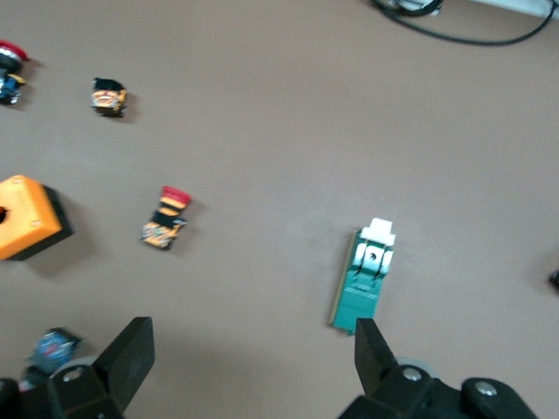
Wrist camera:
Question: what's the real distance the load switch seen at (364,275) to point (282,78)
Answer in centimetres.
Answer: 29.3

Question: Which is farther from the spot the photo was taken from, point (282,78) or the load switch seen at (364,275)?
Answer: point (282,78)

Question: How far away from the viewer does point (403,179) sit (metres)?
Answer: 0.457

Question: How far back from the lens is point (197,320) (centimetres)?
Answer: 42.6

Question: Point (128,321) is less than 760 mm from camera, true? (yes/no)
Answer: yes

